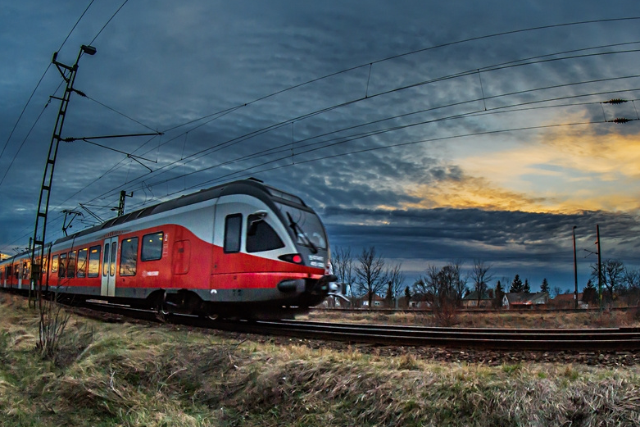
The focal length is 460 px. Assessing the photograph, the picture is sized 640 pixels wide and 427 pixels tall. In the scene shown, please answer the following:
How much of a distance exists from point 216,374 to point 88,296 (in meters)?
17.2

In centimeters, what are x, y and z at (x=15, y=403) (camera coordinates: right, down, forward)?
(-387, 242, 627)

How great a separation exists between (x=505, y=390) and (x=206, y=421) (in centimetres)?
354

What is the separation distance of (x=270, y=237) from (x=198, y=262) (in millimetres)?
2939

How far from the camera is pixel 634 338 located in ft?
32.7

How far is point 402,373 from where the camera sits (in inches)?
233

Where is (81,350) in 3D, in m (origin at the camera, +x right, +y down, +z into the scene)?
(-4.26, 2.46, 8.72)

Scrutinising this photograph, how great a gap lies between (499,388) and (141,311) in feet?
51.5

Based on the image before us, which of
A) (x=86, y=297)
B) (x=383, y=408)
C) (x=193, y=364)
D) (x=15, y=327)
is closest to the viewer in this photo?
(x=383, y=408)

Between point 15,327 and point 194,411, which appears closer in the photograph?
point 194,411

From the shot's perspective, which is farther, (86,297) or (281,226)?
(86,297)

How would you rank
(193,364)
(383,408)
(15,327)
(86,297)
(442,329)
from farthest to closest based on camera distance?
(86,297)
(15,327)
(442,329)
(193,364)
(383,408)

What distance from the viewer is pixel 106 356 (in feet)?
25.1

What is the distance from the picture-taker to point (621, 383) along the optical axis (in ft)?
16.5

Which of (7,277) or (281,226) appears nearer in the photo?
(281,226)

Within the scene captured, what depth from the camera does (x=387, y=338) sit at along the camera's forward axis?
30.7ft

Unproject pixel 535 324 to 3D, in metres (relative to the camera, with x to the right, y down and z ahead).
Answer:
(10.66, 5.53, 22.21)

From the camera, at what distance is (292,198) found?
537 inches

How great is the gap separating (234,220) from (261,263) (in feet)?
5.32

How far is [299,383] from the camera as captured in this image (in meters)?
6.30

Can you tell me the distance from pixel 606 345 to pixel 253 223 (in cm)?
834

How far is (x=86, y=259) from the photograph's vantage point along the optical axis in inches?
869

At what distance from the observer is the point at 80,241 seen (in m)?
23.4
